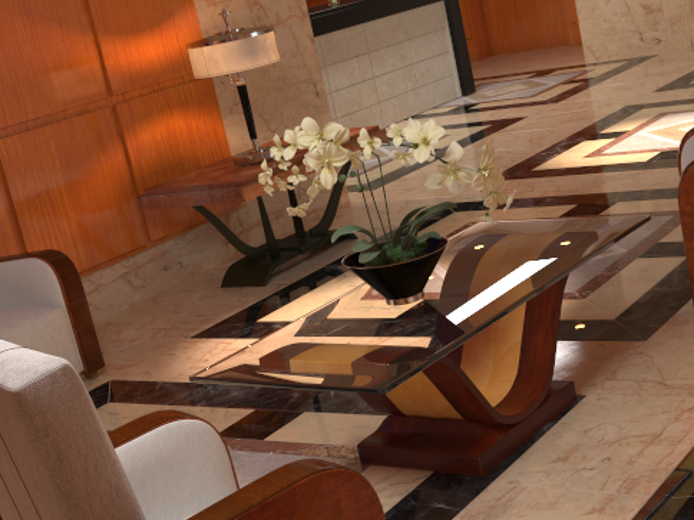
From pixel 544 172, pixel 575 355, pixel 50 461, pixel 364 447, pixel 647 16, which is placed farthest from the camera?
pixel 647 16

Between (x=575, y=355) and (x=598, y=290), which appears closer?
(x=575, y=355)

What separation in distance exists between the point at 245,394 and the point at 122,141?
231 cm

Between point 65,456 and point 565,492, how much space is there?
1.68 meters

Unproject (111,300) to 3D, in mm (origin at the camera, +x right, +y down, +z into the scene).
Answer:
(-1233, 212, 6740)

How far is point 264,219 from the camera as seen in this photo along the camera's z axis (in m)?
6.58

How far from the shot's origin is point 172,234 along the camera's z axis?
7.08 m

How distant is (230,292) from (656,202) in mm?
2268

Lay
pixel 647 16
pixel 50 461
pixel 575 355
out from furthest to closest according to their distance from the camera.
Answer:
1. pixel 647 16
2. pixel 575 355
3. pixel 50 461

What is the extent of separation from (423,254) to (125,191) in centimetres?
324

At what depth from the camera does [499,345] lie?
418 cm

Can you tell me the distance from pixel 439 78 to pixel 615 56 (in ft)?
6.86

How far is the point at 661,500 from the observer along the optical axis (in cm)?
333

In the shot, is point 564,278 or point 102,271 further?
point 102,271

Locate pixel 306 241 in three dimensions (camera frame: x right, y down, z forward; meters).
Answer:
(-0.22, -0.10, 6.93)

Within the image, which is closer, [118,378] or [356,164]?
[356,164]

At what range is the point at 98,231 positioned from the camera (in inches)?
261

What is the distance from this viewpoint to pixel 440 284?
13.2 ft

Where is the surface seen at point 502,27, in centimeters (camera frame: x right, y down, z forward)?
(192, -286, 1559)

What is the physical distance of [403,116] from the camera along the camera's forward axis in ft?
38.4

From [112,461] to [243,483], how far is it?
1.78 meters

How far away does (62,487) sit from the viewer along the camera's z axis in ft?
7.52

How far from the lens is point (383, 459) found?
397 centimetres
